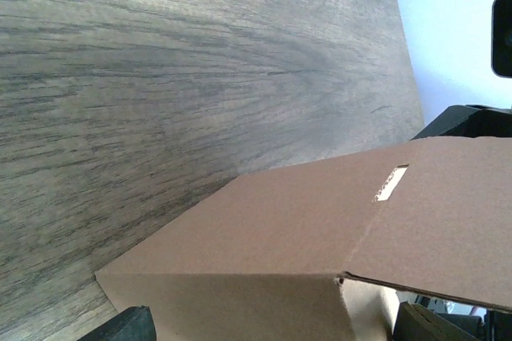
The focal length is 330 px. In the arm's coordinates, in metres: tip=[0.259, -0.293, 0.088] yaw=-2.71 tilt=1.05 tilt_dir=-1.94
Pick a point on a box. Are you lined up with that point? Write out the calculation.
Box: at (278, 252)
Where the gripper would land if it went straight down: (275, 325)
Error right in the image ≈ -0.011 m
Error up in the image ≈ 0.019 m
Image right, in the arm's axes = (cos(yaw), sin(yaw)) = (cos(-2.71), sin(-2.71)) = (-0.908, -0.418)
Image up, in the arm's axes = (-sin(yaw), cos(yaw)) = (0.418, -0.908)
Move = error right · image right + error up · image up = -0.011 · (-0.908, -0.418) + 0.019 · (0.418, -0.908) = (0.018, -0.013) m
New position = tip + move = (0.259, -0.293) + (0.018, -0.013) = (0.277, -0.306) m
Distance to move = √(0.018² + (-0.013)²) = 0.022 m
Lined up (within 0.02 m)? 0.022 ≥ 0.02, so no
